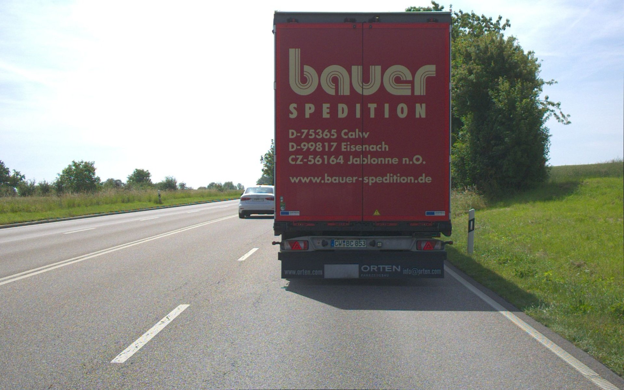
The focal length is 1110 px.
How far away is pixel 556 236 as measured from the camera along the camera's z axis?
27161 millimetres

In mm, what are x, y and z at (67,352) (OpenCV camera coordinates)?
(-2144, 1419, 9842)

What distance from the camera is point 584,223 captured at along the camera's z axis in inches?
1229

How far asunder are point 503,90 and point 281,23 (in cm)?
3154

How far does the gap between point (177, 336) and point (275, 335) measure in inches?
38.0

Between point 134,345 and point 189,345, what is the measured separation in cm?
51

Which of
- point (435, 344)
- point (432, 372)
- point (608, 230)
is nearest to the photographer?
point (432, 372)

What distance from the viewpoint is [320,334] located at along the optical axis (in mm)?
11180

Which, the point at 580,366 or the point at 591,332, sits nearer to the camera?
the point at 580,366

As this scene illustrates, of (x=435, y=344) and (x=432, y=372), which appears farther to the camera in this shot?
(x=435, y=344)

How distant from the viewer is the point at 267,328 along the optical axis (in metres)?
11.6

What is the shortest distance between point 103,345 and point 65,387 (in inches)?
81.9

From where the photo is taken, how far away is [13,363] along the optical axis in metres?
9.43

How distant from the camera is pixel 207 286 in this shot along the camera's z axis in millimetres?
15838

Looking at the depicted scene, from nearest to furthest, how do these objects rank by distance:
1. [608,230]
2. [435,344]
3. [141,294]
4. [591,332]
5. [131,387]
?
[131,387] < [435,344] < [591,332] < [141,294] < [608,230]

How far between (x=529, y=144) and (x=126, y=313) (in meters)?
32.8

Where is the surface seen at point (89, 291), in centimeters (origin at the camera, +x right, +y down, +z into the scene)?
(-303, 136, 1531)

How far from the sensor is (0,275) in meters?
18.0

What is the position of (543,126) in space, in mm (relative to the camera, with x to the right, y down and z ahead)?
(9016, -2487, 42966)

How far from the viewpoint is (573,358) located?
9703 mm

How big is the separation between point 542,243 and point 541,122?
17984 millimetres

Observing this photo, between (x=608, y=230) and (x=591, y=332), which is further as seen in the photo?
(x=608, y=230)

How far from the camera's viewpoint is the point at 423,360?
9515 mm
